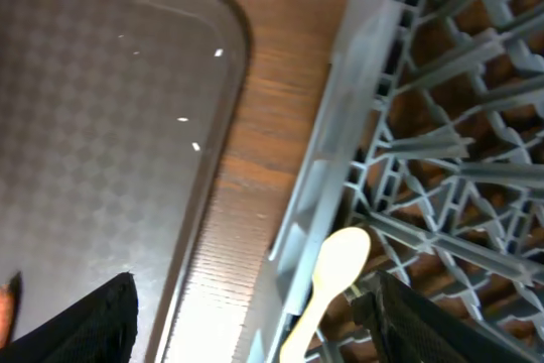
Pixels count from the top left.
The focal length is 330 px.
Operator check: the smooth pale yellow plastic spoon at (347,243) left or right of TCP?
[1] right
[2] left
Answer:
1
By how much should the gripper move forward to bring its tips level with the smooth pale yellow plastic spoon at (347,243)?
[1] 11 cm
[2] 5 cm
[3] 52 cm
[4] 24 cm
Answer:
1
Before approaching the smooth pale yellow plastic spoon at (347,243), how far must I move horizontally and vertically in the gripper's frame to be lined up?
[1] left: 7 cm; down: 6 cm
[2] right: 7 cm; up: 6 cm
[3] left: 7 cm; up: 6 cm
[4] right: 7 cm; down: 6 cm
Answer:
4
